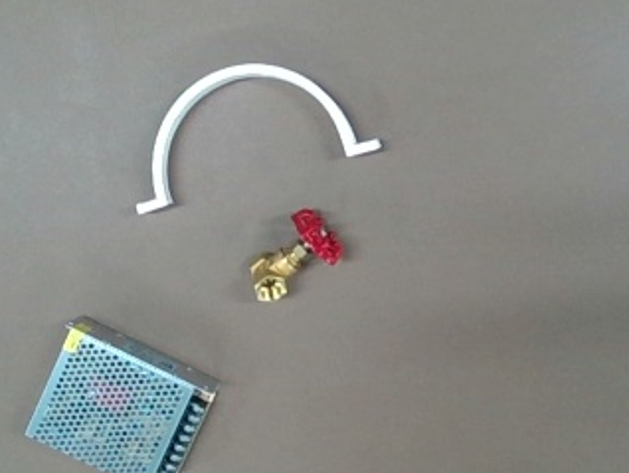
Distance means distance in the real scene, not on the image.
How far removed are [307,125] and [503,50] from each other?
168 mm

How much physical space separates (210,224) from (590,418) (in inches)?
14.01

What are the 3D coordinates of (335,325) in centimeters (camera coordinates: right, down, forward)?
(1.7, 7.4, 63.7)

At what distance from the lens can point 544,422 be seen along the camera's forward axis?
0.636 metres

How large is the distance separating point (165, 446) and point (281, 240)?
0.193 metres

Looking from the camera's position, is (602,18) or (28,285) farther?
(28,285)

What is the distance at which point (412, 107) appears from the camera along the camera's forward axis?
617mm

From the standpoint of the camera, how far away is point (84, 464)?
659 millimetres

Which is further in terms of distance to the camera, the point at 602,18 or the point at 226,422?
the point at 226,422

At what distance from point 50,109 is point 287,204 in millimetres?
208

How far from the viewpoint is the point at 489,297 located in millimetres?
629

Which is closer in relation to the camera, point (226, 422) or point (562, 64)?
point (562, 64)

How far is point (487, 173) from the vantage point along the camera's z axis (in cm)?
61.9

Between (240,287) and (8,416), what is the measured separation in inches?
9.04

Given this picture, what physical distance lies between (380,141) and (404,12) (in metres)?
0.103

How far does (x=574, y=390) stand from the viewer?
2.076 feet

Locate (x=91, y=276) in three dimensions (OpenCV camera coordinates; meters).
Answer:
(-0.185, 0.033, 0.643)

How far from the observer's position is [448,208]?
0.623 meters

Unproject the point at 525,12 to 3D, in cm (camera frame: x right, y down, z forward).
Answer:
(16.7, -17.8, 60.6)

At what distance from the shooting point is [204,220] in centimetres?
63.4

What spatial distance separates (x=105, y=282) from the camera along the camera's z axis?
642 mm
